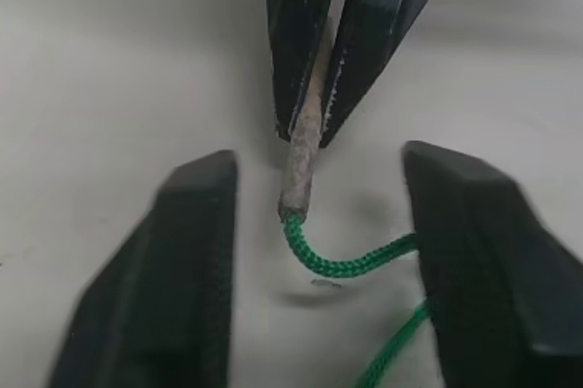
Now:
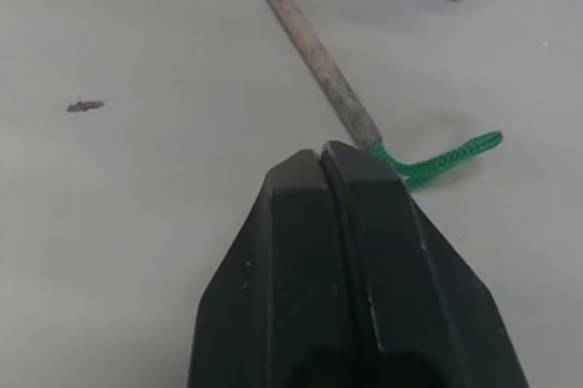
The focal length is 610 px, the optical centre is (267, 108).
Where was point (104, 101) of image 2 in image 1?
[1, 260]
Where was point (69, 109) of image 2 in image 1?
out of view
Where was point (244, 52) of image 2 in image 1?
[163, 170]
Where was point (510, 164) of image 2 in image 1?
hidden
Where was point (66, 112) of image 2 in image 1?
out of view
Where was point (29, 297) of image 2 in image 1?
out of view
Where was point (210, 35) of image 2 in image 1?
[121, 153]
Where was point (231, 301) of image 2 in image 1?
on the gripper
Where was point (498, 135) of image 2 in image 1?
moved
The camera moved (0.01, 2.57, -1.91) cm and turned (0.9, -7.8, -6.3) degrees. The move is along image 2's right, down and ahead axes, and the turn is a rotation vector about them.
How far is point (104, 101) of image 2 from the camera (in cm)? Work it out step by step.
Same point in image 1: (1, 260)
Lens distortion: small
With the camera's turn undone = (1, 260) rotated by (-0.9, 7.8, 6.3) degrees = (79, 238)
Shift in y = 238 - 101 = 137 px
Pixels from centre = 238 - 108 = 130 px
Depth = (focal length * move down - pixels from centre * move ahead) / shift = (610 * 2.57 - 130 * (-1.91)) / 137 = (1567.7 - (-248.3)) / 137 = 1816 / 137 = 13.3 cm
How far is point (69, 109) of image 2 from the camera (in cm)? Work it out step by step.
Same point in image 1: out of view, so can't triangulate
Depth by eye: about 13.1 cm
